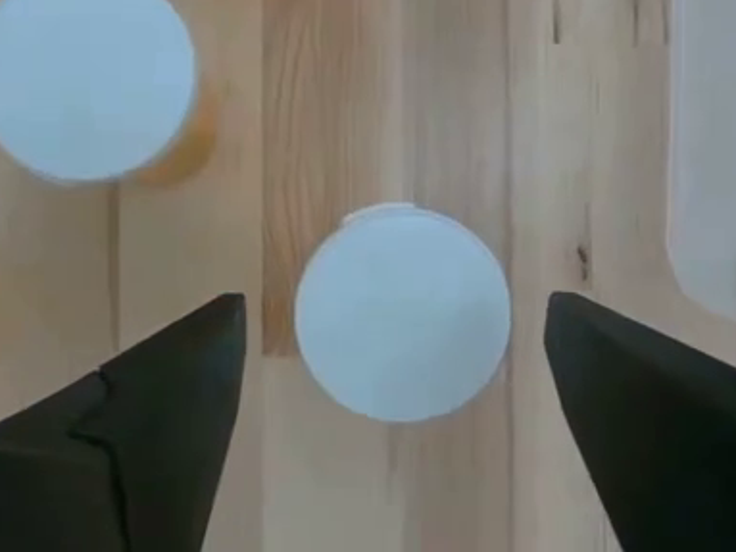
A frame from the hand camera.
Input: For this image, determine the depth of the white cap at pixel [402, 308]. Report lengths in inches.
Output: About 5.0 inches from the camera.
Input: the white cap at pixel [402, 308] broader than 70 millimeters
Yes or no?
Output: No.
